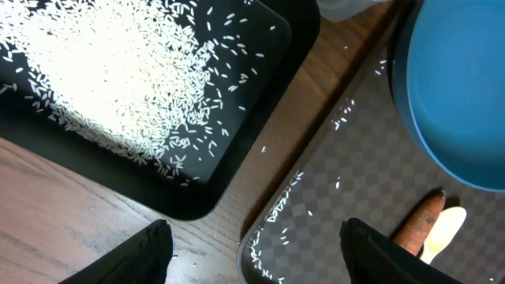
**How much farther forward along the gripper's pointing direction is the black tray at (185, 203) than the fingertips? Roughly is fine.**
approximately 96 millimetres

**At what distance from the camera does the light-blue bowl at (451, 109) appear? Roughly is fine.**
approximately 239 millimetres

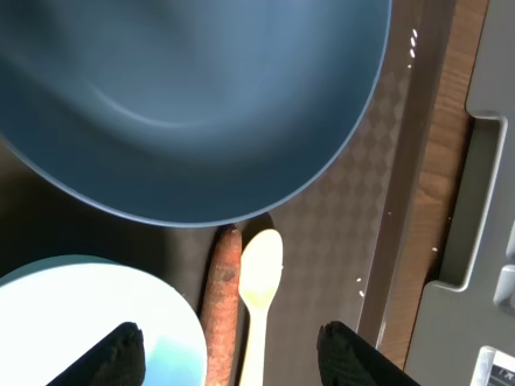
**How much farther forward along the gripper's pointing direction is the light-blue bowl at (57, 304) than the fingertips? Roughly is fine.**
approximately 77 millimetres

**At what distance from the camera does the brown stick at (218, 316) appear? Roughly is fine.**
approximately 217 millimetres

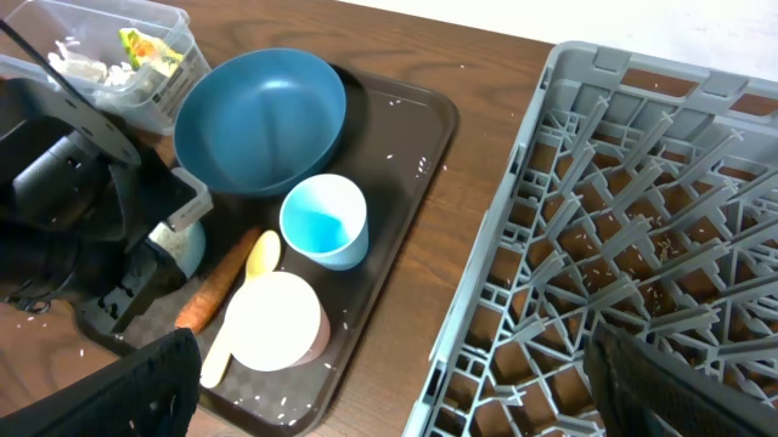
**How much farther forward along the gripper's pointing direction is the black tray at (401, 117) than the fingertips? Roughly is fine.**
approximately 412 millimetres

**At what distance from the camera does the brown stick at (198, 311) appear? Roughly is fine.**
approximately 380 millimetres

